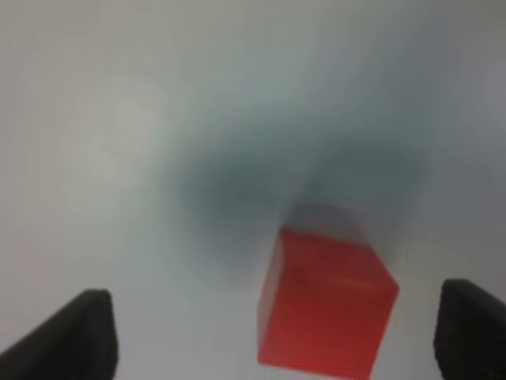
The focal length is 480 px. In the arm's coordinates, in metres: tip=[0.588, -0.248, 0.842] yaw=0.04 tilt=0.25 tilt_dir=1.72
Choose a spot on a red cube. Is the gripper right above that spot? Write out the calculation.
Red cube: pixel (329, 313)
Where the gripper would land: (259, 236)
Error right in the picture ≈ 0.022 m
Error up in the picture ≈ -0.016 m
Picture right, in the arm's axes = (cos(yaw), sin(yaw)) = (cos(0.04), sin(0.04)) = (0.999, 0.040)
Picture up, in the arm's axes = (-sin(yaw), cos(yaw)) = (-0.040, 0.999)
Move = error right × picture right + error up × picture up = 0.022 × (0.999, 0.040) + (-0.016) × (-0.040, 0.999) = (0.023, -0.015) m
New position = tip + move = (0.588, -0.248) + (0.023, -0.015) = (0.611, -0.263) m
Length of the move = √(0.023² + (-0.015)²) = 0.027 m
Lined up (within 0.02 m)? 0.027 ≥ 0.02, so no
